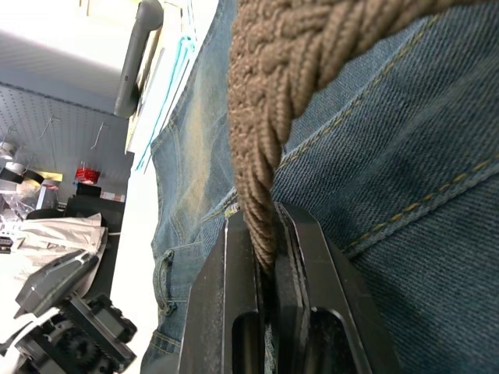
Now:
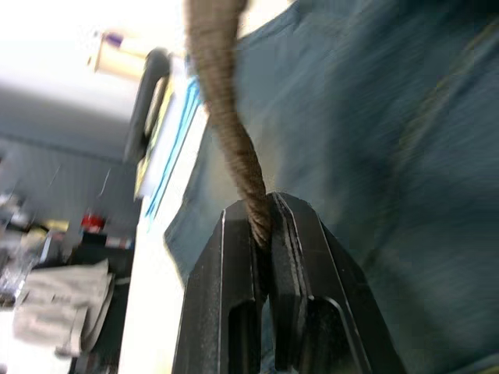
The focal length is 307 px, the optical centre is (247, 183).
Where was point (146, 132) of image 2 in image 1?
[139, 86]
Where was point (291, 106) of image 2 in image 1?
hidden
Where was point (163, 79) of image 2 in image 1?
[156, 30]
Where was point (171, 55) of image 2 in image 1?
[164, 4]
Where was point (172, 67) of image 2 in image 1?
[165, 16]
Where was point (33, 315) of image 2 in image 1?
[30, 260]
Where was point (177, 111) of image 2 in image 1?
[168, 66]
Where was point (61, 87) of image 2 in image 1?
[51, 32]
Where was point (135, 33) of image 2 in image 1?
out of view
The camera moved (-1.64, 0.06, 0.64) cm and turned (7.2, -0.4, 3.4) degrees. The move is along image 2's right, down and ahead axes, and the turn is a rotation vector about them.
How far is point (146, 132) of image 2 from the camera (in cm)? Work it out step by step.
Match in image 1: (139, 86)
Lens distortion: small
Corrected for the turn = (139, 86) rotated by (-7.2, 0.4, -3.4) degrees = (140, 133)
Parallax in x = 140 - 146 = -6 px, too small to triangulate
Depth ≈ 59.2 cm
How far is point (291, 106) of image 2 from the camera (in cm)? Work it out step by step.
Match in image 1: hidden, so can't triangulate
Depth ≈ 18.3 cm
